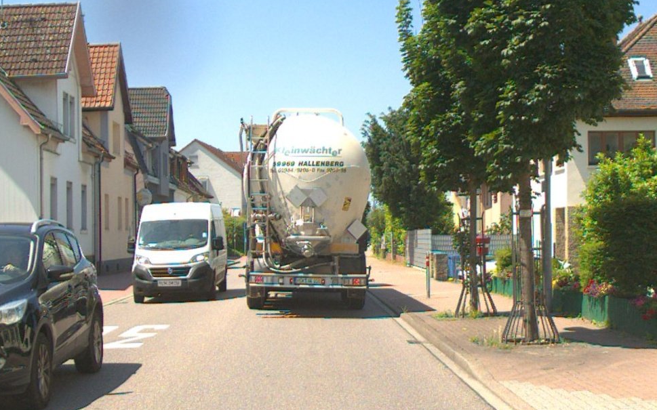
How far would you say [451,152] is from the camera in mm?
18827

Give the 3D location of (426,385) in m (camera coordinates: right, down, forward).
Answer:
(1.01, 1.79, 11.29)

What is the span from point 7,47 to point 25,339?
2860 centimetres

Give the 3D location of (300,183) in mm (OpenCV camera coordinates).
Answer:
(-538, -393, 20581)

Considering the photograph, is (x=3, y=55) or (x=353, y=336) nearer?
(x=353, y=336)

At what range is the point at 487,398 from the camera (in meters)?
10.4

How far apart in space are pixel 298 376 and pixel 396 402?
207 centimetres

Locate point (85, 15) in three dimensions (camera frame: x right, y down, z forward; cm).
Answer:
(-838, -620, 3793)

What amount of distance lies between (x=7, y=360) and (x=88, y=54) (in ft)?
124

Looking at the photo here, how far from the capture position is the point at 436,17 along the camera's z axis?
50.7 ft

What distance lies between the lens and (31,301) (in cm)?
997

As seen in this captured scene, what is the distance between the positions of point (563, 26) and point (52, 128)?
965 inches

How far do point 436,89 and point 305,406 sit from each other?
10173mm

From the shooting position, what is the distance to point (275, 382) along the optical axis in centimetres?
1133

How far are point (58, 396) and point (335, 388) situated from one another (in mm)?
2714

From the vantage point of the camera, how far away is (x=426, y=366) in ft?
42.4

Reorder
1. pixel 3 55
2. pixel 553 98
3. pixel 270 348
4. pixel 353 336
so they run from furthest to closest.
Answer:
1. pixel 3 55
2. pixel 353 336
3. pixel 270 348
4. pixel 553 98

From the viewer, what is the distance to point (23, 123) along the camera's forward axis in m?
32.7

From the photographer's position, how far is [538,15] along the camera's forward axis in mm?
13161

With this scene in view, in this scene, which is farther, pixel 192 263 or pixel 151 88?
pixel 151 88

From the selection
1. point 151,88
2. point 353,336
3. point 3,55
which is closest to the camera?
point 353,336

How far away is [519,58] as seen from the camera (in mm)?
13407

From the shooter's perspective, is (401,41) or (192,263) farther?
(192,263)
